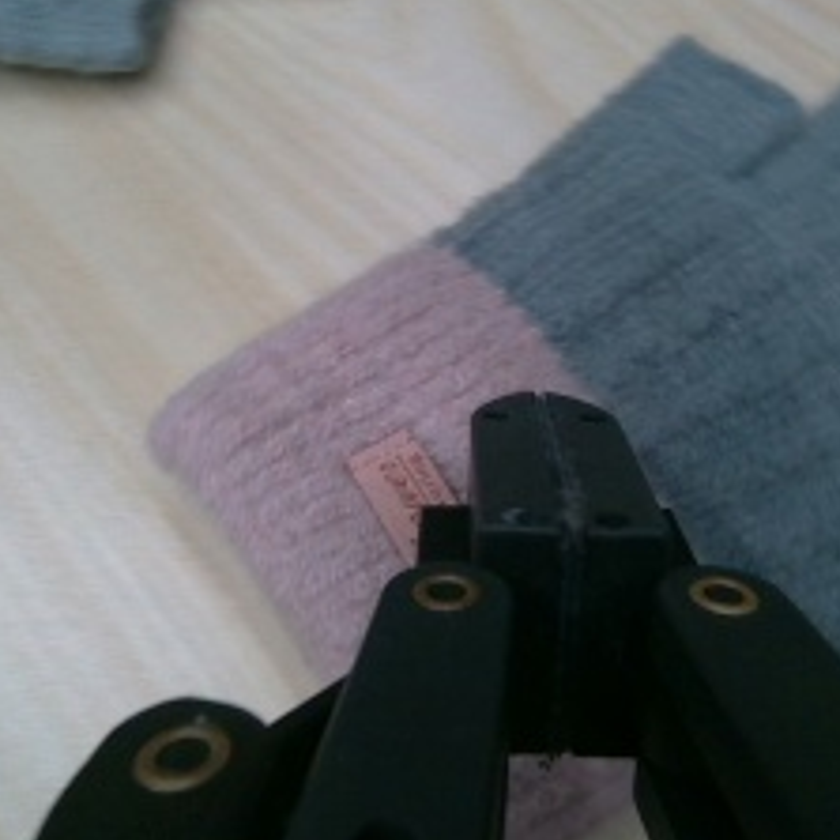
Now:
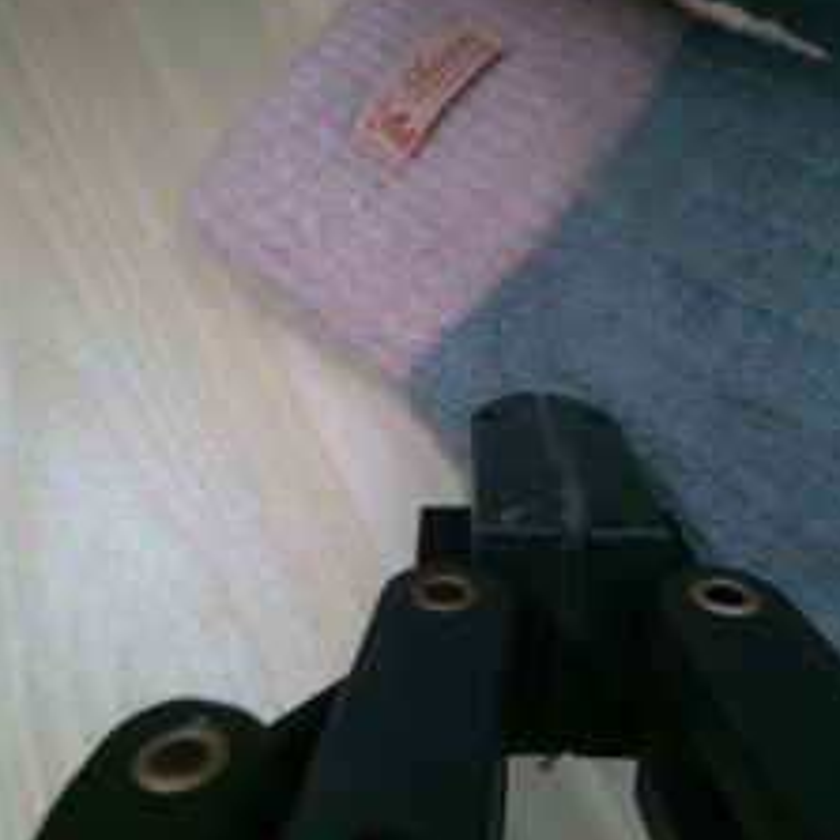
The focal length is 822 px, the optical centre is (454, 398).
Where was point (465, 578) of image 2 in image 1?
on the gripper
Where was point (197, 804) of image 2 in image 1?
on the gripper
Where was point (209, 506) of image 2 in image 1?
out of view
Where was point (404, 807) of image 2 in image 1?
on the gripper
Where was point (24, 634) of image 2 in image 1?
out of view
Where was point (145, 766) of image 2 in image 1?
on the gripper
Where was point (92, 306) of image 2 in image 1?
out of view
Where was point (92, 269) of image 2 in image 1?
out of view
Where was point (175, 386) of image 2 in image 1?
out of view
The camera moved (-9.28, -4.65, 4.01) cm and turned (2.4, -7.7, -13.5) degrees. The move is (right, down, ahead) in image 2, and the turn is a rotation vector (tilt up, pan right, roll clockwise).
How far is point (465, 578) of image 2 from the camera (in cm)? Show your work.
Same point in image 1: it moves with the camera, so can't triangulate
Depth ≈ 6.8 cm
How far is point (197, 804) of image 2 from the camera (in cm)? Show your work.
Same point in image 1: it moves with the camera, so can't triangulate
Depth ≈ 5.1 cm
